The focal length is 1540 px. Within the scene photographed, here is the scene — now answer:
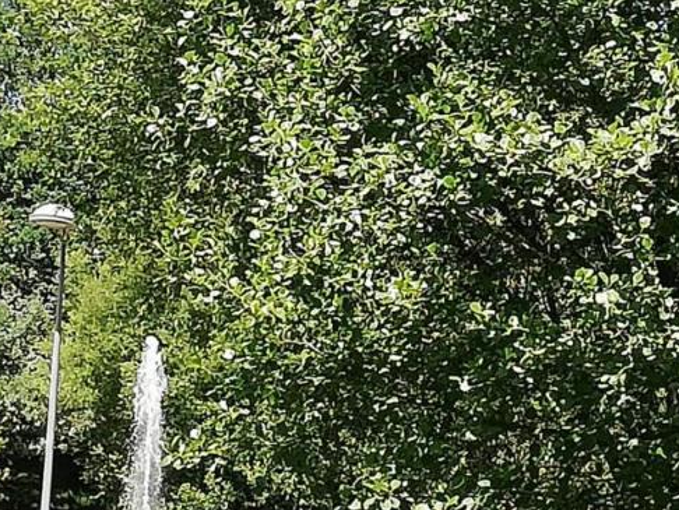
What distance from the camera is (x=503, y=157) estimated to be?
7.83m

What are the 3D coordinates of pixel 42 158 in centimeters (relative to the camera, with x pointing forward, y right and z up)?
(2011, -387, 126)

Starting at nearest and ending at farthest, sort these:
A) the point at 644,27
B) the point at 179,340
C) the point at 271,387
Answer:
the point at 644,27 < the point at 271,387 < the point at 179,340

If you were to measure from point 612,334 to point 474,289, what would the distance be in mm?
1342

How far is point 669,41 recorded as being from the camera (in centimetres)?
784

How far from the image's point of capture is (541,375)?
8.04 metres

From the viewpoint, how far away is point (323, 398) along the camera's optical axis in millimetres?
9496

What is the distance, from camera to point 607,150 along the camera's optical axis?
291 inches

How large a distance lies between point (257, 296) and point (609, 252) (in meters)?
2.24

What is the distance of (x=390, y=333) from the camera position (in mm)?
8848

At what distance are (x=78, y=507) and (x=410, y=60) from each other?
38.7m

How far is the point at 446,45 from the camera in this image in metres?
8.90

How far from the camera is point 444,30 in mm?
8866

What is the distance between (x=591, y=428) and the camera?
817 centimetres

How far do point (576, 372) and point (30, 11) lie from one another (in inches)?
554

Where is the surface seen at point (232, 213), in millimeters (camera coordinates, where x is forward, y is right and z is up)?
(12934, -897, 355)

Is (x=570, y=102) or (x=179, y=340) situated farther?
(x=179, y=340)

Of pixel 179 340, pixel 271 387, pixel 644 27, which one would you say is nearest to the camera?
pixel 644 27

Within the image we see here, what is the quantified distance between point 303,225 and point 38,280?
4259cm

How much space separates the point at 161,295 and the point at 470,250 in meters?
10.7

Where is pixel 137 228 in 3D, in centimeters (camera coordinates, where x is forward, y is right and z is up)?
(1660, -217, 29)

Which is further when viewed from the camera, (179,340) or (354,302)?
(179,340)
